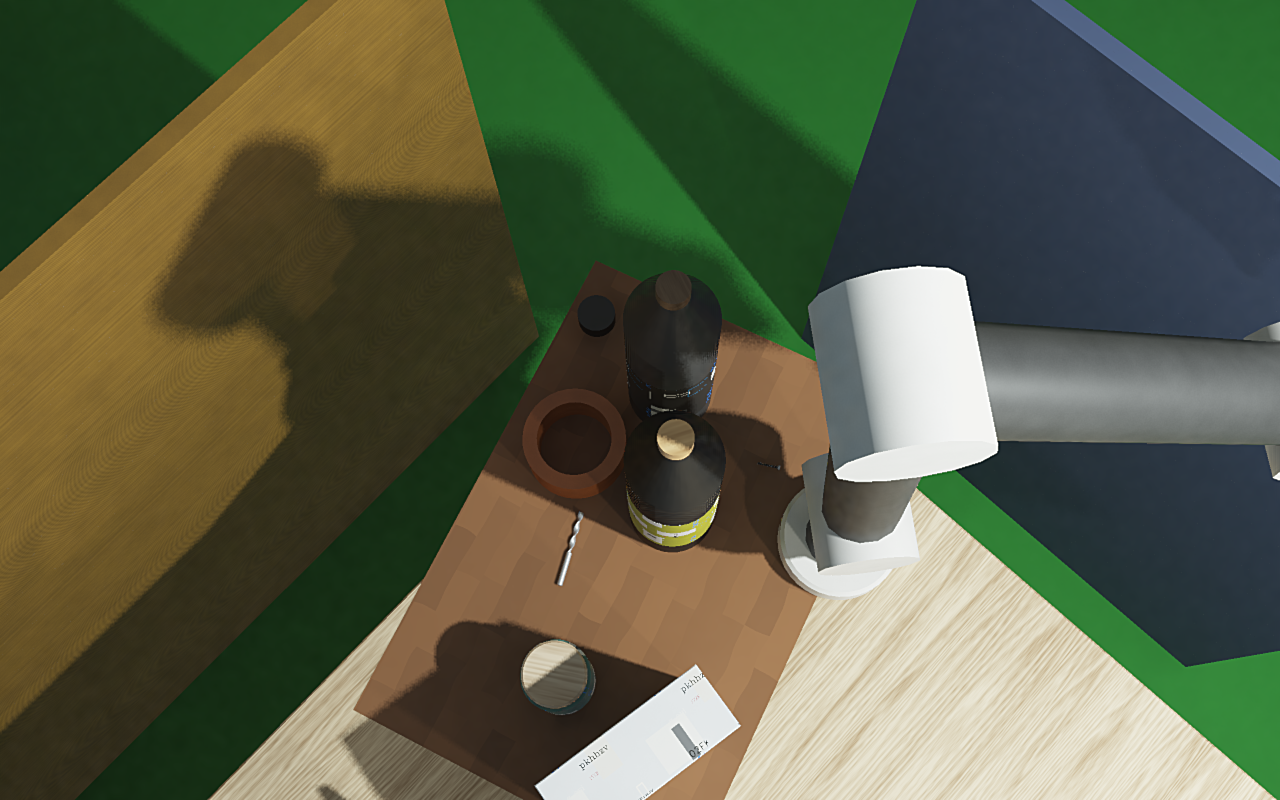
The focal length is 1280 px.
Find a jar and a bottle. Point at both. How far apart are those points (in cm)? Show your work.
Jar: pixel (557, 677), depth ≈ 116.2 cm
Bottle: pixel (671, 344), depth ≈ 109.8 cm
Gap in the image plane ≈ 31.7 cm
Depth gap = 116.2 − 109.8 = 6.4 cm
Total distance = √(gap in the image plane² + depth gap²) = √(31.7² + 6.4²) = 32.3 cm
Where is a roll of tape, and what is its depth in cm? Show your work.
Location: (559, 410)
Edges: (574, 389), (574, 498)
Size in the image = 498 − 389 = 109 px
Real size ≈ 11.2 cm
Distance = focal length × real size ÷ size in the image = 1280 × 11.2 ÷ 109 = 131.5 cm
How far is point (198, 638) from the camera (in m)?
2.017
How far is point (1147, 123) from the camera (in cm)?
115.4
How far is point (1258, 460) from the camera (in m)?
1.455
